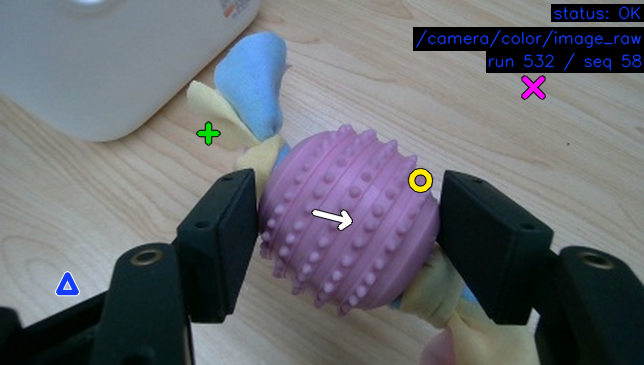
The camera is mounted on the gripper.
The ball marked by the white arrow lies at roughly nine centimetres from the camera.
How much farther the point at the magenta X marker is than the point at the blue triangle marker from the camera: five centimetres.
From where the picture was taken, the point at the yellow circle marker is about nine centimetres away.
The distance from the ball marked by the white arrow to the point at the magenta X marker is twenty-two centimetres.
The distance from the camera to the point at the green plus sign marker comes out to twenty-one centimetres.
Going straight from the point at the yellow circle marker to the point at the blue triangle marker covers nineteen centimetres.
